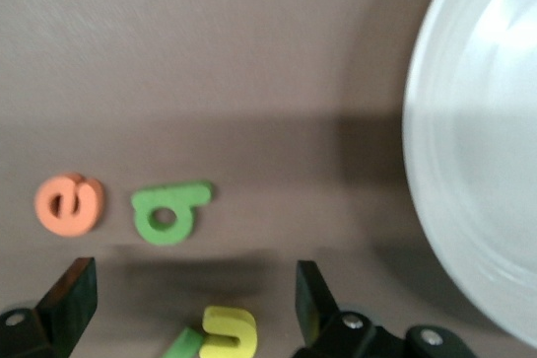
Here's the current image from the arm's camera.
Estimate the sideways and vertical offset of the beige plate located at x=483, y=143 from the gripper's line of sight. -> The move is 0.115m to the right and 0.057m up.
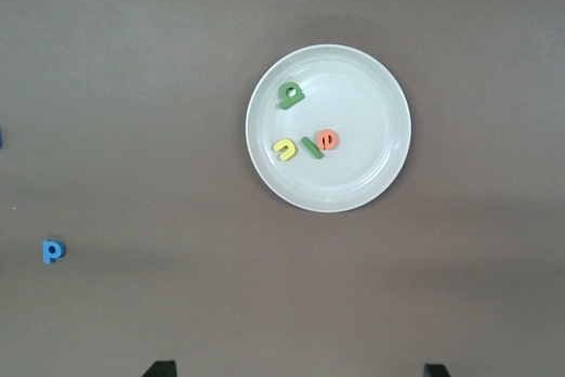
Estimate the sideways and vertical offset of the beige plate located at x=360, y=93 from the gripper's line of sight. -> The move is 0.050m to the right and 0.173m up.
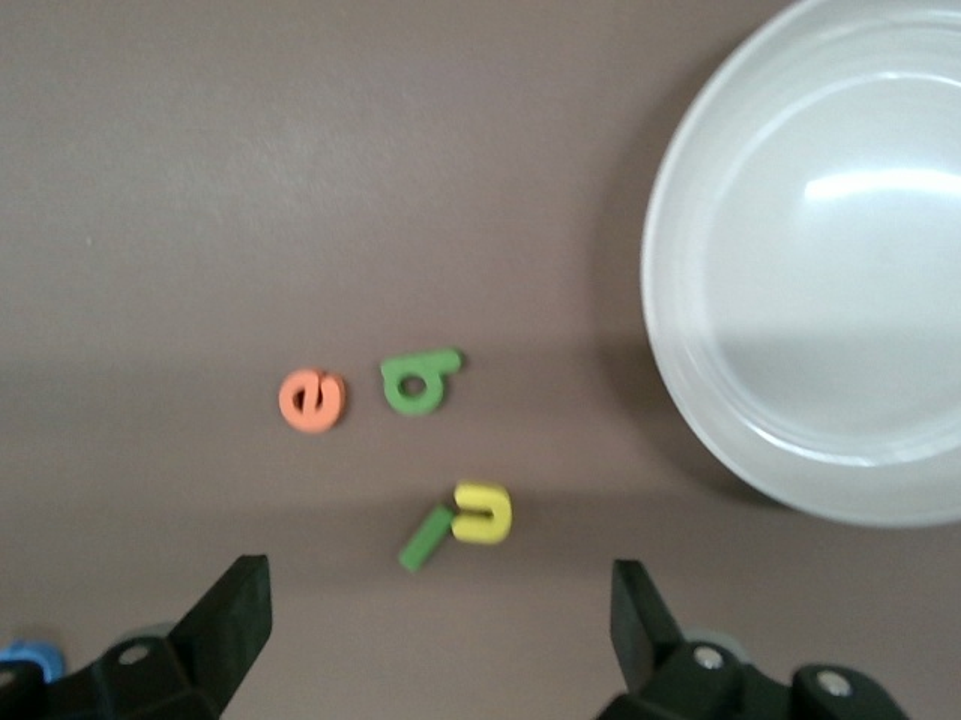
Estimate the sideways and vertical offset of the beige plate located at x=813, y=285 from the gripper's line of sight. -> The move is 0.141m to the right and 0.082m up.
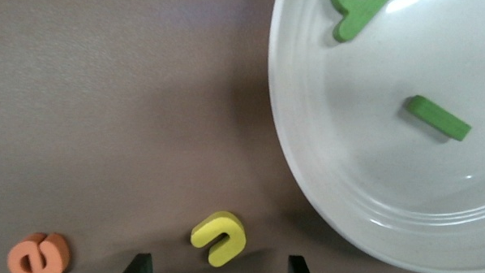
Estimate the sideways and vertical offset of the beige plate located at x=370, y=178 from the gripper's line of sight. -> The move is 0.075m to the right and 0.048m up.
